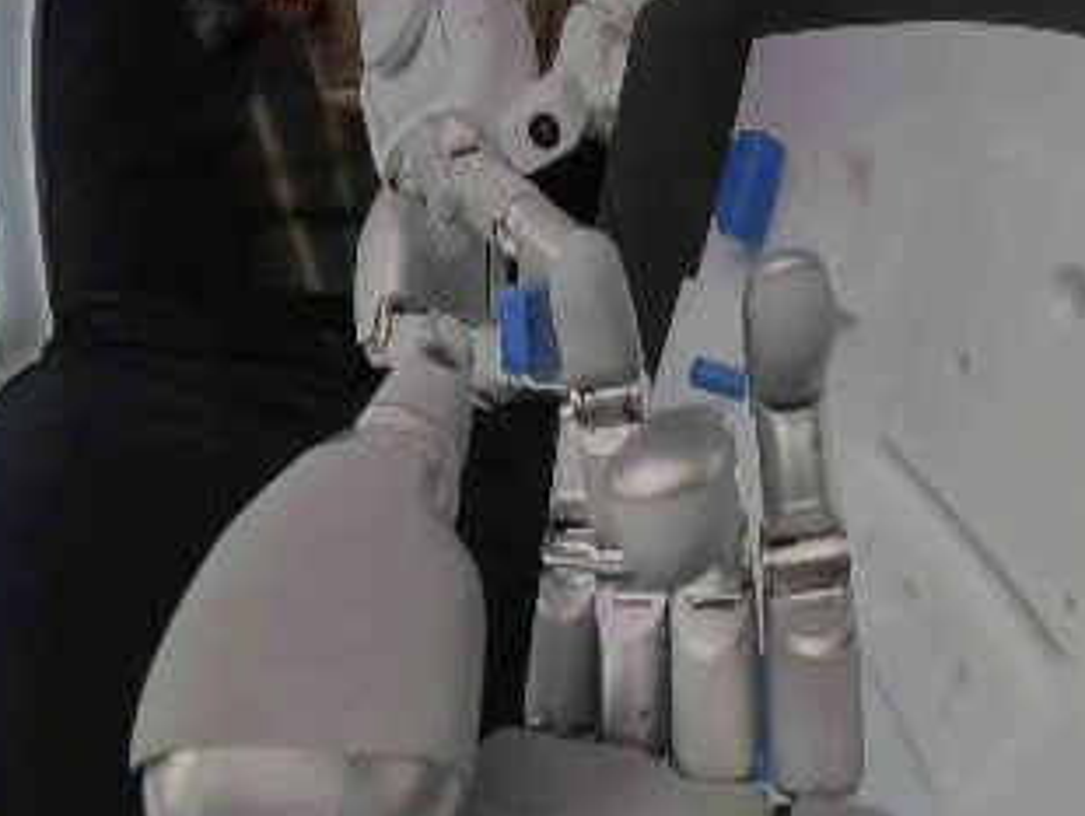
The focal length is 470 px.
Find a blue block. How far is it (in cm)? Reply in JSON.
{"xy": [747, 194], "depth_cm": 25.8}
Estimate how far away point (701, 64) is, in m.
0.36
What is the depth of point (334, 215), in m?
1.21
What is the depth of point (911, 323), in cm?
16.3
